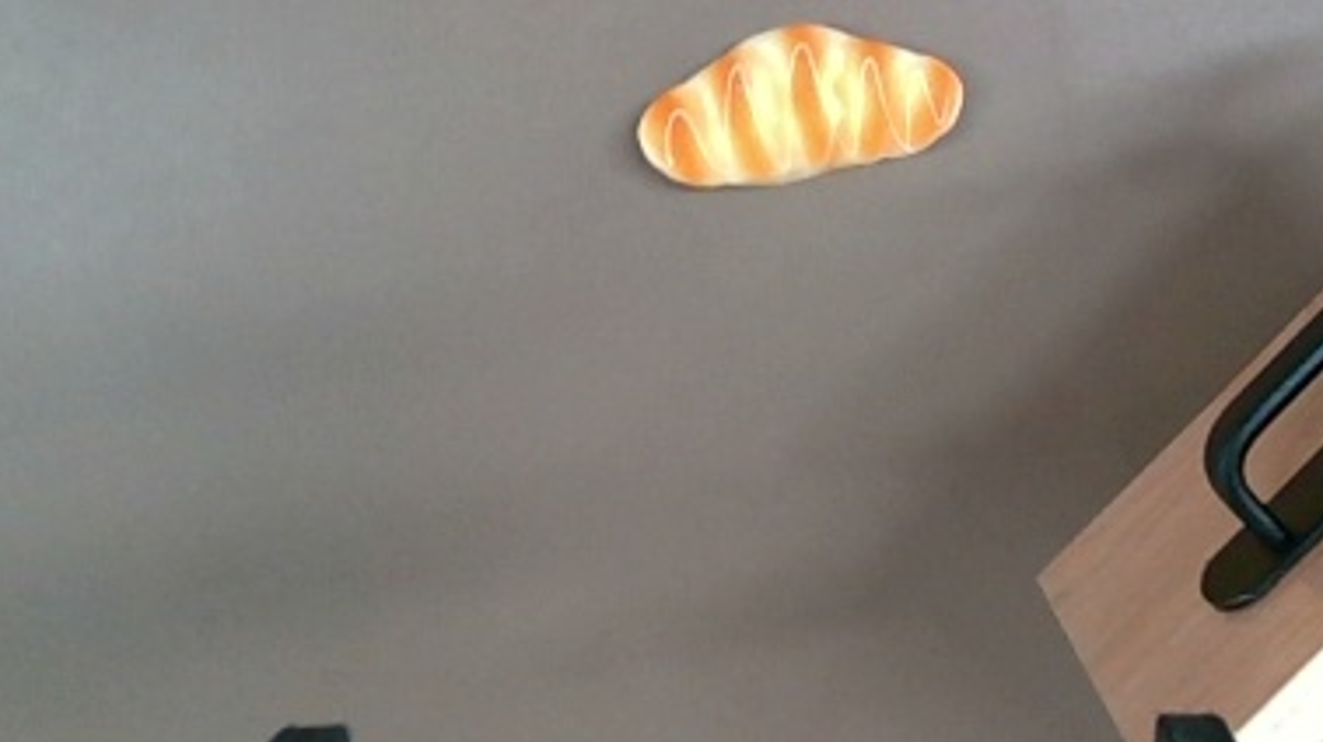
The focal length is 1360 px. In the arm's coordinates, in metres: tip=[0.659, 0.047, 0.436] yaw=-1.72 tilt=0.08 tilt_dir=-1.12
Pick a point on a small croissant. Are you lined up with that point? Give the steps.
Small croissant: pixel (796, 103)
Where the gripper would land: (749, 242)
Gap right in the picture ≈ 0.020 m
Gap up in the picture ≈ 0.060 m
Picture right, in the arm's axes = (cos(yaw), sin(yaw)) = (cos(-1.72), sin(-1.72)) = (-0.149, -0.989)
Picture up, in the arm's axes = (-sin(yaw), cos(yaw)) = (0.989, -0.149)
Move = gap right * picture right + gap up * picture up = 0.020 * (-0.149, -0.989) + 0.060 * (0.989, -0.149) = (0.056, -0.029) m
Goal = tip + move = (0.659, 0.047) + (0.056, -0.029) = (0.715, 0.018) m
Distance to move = sqrt(0.056^2 + (-0.029)^2) = 0.063 m
Lined up (within 0.02 m)? 0.063 >= 0.02, so no
